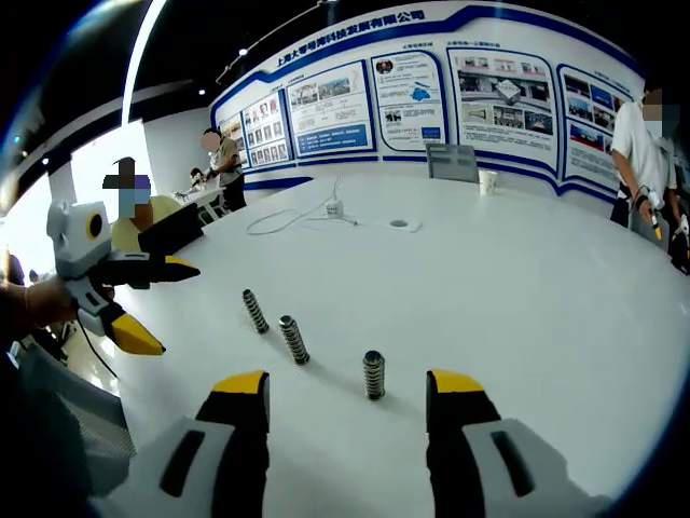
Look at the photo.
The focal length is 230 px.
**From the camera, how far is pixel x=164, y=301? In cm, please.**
33

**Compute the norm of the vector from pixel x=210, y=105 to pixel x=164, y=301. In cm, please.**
500

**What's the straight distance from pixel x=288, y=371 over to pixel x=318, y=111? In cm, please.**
277

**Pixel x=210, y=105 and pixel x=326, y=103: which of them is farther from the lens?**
pixel x=210, y=105

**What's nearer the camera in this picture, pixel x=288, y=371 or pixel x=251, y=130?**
pixel x=288, y=371

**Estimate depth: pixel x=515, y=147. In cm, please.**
134

